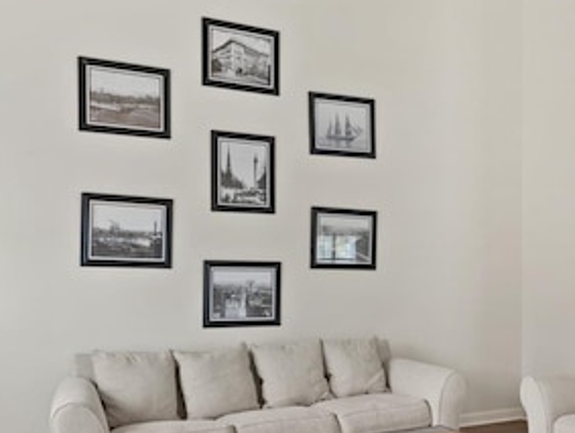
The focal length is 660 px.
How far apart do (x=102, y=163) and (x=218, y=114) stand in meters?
0.82

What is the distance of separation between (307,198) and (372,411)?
5.44 feet

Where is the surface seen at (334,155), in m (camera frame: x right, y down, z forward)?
(0.36, -0.44, 4.90)

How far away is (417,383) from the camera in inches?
162

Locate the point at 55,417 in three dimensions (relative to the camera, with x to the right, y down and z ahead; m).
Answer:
(-1.09, 0.97, 3.22)

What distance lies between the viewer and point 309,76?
4.86m

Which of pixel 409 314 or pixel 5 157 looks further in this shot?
pixel 409 314

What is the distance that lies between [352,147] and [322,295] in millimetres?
1134

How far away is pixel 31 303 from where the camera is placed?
13.4ft

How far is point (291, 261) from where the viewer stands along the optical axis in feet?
15.5

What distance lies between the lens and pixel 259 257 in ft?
15.2

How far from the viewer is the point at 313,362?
428 cm

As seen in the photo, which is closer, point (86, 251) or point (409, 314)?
point (86, 251)

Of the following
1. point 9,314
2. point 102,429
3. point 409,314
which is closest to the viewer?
point 102,429

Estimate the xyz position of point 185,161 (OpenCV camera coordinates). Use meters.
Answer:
(-0.65, -0.35, 4.48)

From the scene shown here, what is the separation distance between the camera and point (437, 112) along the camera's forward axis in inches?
207

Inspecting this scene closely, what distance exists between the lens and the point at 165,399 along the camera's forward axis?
3.82 metres

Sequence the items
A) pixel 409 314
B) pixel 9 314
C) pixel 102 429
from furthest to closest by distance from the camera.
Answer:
pixel 409 314, pixel 9 314, pixel 102 429

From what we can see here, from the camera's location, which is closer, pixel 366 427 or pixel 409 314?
pixel 366 427

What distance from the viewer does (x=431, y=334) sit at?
509 centimetres

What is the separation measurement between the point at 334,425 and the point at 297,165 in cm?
189

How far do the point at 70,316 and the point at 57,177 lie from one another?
845 millimetres

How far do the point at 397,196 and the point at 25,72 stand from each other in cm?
265
